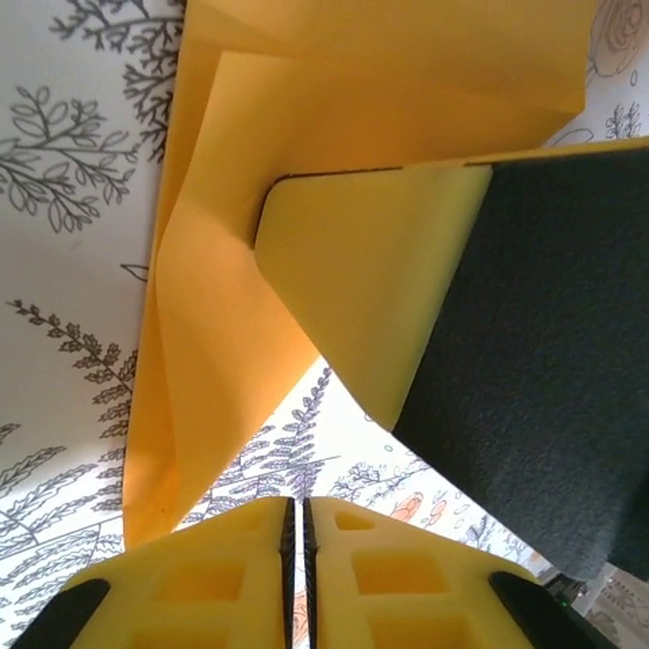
Pointing the fingers straight at the creased orange paper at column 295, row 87 calls for a shift of 1 millimetre to the left and 69 millimetres up.
The remaining forward travel before the fingers are even with the creased orange paper is 22 millimetres.
